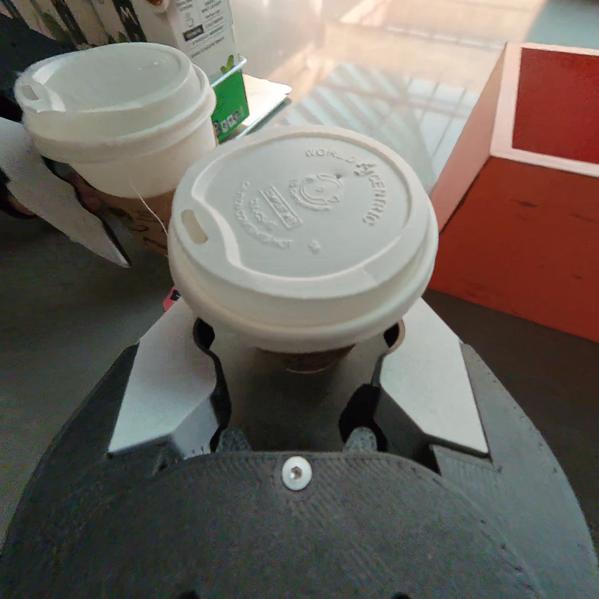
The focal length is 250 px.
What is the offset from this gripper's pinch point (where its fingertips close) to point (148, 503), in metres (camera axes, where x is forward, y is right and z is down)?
(-0.107, -0.028, 0.051)

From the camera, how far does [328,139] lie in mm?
93

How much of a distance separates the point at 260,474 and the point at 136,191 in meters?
0.15

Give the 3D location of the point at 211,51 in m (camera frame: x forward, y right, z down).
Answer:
(0.220, -0.077, -0.217)

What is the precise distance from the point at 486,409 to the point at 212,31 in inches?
12.57

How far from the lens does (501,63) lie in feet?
0.50

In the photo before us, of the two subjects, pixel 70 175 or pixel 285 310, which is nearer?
pixel 285 310

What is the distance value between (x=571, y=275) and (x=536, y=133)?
0.12m

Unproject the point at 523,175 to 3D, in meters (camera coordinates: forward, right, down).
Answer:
(0.109, 0.097, -0.054)

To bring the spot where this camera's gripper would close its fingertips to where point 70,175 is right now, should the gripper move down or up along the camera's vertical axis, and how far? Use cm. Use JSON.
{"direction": "up", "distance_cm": 6.2}

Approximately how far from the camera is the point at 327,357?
0.417 ft

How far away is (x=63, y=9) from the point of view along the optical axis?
22.6 cm

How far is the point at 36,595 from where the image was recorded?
0.127 ft

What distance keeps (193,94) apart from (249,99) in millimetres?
257

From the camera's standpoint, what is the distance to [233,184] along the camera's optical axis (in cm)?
8.2

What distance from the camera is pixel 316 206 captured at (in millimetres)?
77

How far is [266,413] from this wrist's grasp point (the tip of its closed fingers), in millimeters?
88

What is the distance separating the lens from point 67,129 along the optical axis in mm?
105

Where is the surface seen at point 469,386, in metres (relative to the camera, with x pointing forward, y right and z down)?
(0.072, 0.048, 0.025)

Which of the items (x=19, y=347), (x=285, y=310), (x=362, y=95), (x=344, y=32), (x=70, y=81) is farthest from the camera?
(x=344, y=32)

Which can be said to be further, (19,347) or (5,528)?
(19,347)

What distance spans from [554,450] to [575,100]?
0.22 metres

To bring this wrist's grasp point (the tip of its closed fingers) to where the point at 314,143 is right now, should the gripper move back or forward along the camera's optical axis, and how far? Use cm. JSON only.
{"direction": "back", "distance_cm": 6.0}

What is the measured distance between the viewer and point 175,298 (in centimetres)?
19.7

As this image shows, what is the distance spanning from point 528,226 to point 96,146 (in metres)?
0.20

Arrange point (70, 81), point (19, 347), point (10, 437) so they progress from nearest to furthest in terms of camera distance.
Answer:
point (70, 81) < point (10, 437) < point (19, 347)

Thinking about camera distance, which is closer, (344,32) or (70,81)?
(70,81)
